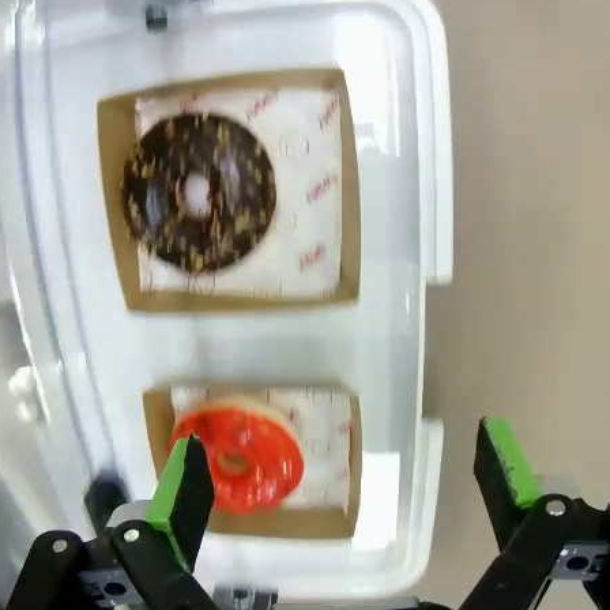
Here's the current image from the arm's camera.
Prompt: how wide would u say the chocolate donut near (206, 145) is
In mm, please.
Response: 88 mm.

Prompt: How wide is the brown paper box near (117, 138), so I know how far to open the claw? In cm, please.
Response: 14.8 cm.

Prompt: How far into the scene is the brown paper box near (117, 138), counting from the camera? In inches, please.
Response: 10.6 in.

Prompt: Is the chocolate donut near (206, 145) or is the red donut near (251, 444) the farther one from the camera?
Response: The red donut.

